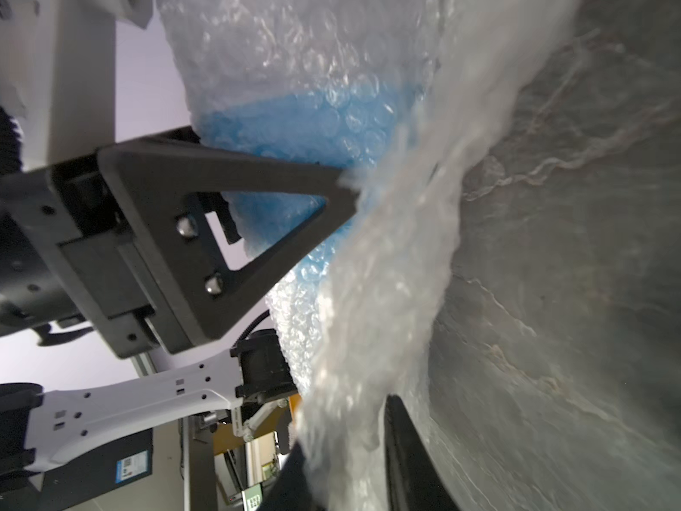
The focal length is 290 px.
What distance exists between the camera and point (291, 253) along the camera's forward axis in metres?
0.111

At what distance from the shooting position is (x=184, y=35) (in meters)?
0.096

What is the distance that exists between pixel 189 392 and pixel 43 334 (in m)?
0.223

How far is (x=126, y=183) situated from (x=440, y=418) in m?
0.190

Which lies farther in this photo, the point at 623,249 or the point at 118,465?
the point at 118,465

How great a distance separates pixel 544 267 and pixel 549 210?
0.056 ft

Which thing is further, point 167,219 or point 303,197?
point 303,197

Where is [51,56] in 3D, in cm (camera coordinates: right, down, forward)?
(-9.4, -6.1, 9.9)

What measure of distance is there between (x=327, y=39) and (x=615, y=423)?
134 millimetres

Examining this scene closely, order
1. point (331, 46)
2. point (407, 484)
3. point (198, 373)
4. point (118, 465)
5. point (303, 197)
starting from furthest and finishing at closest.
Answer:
point (118, 465)
point (198, 373)
point (303, 197)
point (331, 46)
point (407, 484)

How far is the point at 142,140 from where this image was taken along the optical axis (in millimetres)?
91

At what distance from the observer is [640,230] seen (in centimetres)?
6.4

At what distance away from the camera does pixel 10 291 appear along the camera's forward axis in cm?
11.4

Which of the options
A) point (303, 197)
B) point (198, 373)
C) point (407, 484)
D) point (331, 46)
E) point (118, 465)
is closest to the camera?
point (407, 484)

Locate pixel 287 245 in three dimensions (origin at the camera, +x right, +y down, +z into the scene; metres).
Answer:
(-0.019, -0.004, 0.109)

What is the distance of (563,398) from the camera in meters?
0.092

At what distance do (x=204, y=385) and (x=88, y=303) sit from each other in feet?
0.974

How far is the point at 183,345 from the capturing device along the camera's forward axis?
0.350ft

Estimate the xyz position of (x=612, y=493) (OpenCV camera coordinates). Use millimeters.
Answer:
(81, 66, 83)

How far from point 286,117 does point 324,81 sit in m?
0.017

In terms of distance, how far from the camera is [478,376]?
0.133 metres

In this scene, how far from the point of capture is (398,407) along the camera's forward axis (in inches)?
3.36

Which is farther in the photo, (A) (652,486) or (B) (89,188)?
(B) (89,188)
